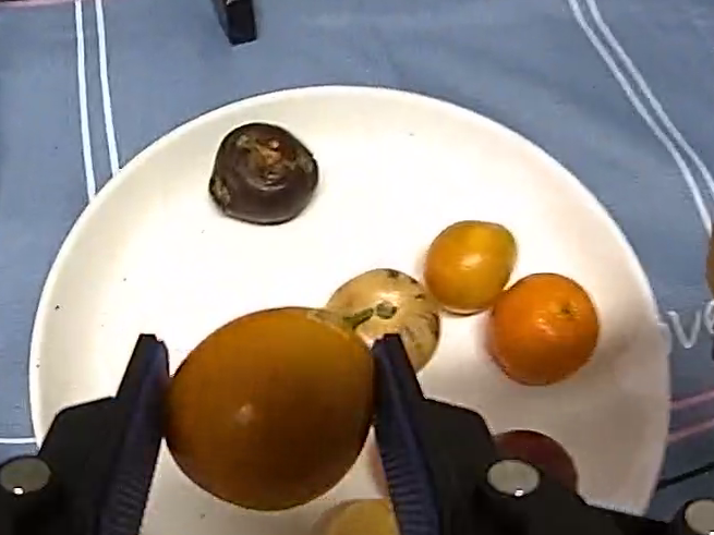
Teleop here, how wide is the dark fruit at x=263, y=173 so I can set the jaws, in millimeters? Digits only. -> 45
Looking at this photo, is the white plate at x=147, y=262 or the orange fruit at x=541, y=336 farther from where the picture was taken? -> white plate
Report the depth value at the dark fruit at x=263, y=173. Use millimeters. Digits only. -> 289
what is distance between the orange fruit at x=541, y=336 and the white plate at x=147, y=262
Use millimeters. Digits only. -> 165
